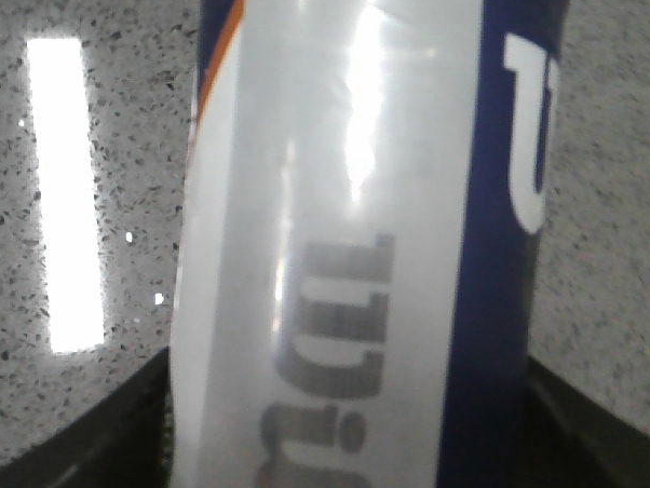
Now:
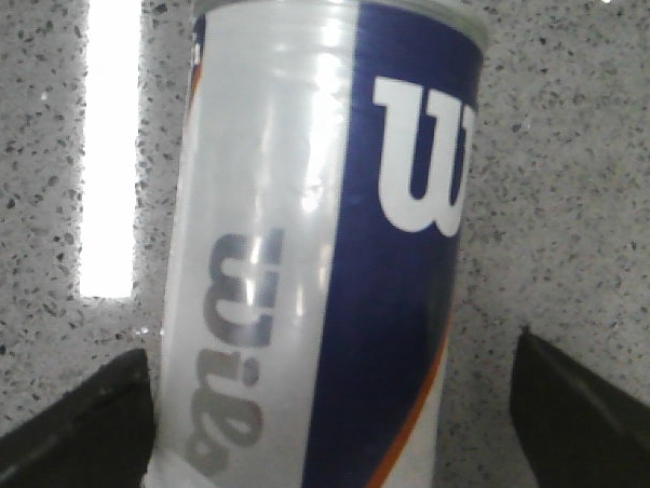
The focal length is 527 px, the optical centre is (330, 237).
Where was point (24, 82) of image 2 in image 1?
[5, 110]
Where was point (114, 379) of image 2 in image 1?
on the gripper
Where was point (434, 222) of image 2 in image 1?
moved
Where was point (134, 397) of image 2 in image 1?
on the gripper
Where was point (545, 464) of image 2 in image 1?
on the gripper
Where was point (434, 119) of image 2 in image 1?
moved
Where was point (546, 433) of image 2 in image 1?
on the gripper
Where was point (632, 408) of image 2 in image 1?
on the gripper
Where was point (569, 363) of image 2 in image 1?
on the gripper
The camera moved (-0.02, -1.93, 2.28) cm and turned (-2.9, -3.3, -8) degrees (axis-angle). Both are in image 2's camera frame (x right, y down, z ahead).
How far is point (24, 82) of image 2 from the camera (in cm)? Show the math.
Same point in image 1: (5, 110)
Lens distortion: small
Corrected for the turn = (5, 110) rotated by (2.9, 3.3, 8) degrees = (63, 45)
Parallax in x = 63 - 24 = 39 px
Pixels from centre = 63 - 330 = -267 px
Depth = (focal length · move right - pixels from centre · move ahead) / parallax = (527 · (-0.02) - (-267) · 2.28) / 39 = (-10.54 - (-608.76)) / 39 = 598.22 / 39 = 15.3 cm
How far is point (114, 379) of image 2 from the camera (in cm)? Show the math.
Same point in image 1: it moves with the camera, so can't triangulate
Estimated depth ≈ 9.9 cm
